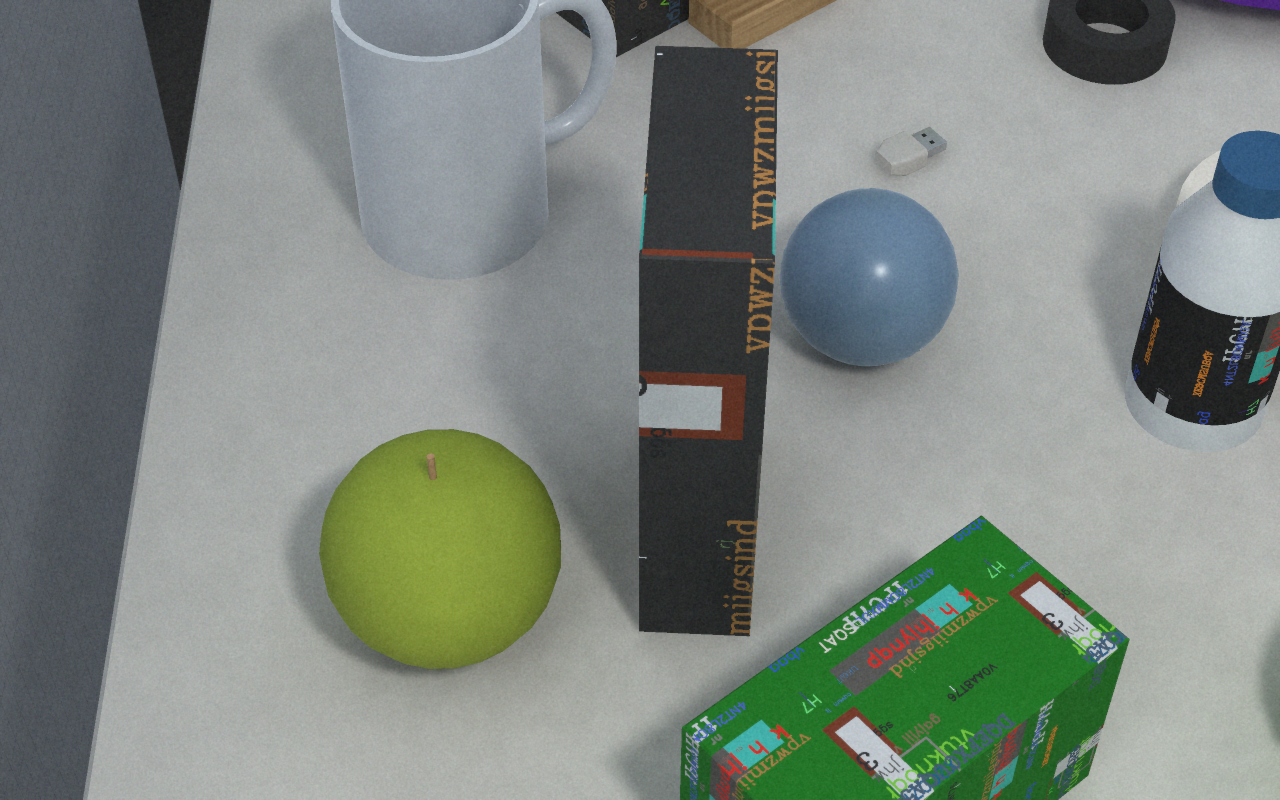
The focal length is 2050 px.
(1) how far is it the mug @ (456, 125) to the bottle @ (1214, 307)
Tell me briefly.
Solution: Around 28 cm, point to point.
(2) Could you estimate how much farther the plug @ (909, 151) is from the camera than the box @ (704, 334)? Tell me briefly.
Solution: The plug @ (909, 151) sits 26 cm further back.
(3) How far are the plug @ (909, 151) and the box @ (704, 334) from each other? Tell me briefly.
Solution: My estimate is 29 cm.
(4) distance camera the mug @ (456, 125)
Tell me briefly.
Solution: I'd say 76 cm.
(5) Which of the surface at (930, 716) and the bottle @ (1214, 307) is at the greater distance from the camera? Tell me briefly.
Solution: The bottle @ (1214, 307) sits farther back.
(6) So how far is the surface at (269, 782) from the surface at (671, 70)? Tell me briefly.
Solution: ~26 cm
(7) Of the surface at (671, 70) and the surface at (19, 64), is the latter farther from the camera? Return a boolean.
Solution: true
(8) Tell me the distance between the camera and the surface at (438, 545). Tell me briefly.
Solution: It's about 64 cm away.
